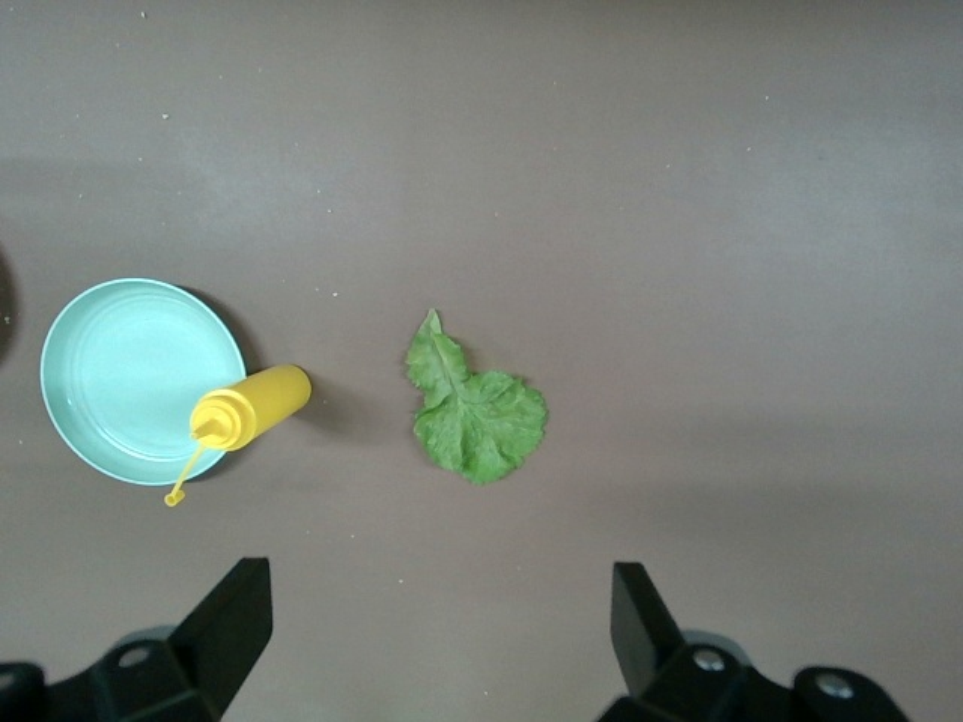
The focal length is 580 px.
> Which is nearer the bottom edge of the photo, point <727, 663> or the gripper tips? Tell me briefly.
Point <727, 663> is nearer the bottom of the photo than the gripper tips.
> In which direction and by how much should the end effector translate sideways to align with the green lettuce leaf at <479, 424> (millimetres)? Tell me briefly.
Estimate: 9 millimetres right.
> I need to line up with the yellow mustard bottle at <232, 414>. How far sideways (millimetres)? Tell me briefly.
Best guess: 168 millimetres left.
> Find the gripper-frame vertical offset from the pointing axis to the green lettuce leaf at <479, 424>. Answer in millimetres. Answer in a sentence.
The TCP, moving up or down in the gripper frame to center on the green lettuce leaf at <479, 424>, needs to go 44 millimetres down.
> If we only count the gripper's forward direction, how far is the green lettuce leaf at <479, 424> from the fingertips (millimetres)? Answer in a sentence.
The green lettuce leaf at <479, 424> is 388 millimetres ahead.
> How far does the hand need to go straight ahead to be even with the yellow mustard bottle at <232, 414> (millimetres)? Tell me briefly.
Approximately 256 millimetres.
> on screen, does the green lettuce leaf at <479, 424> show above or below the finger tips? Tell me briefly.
The green lettuce leaf at <479, 424> appears above the finger tips in the picture.
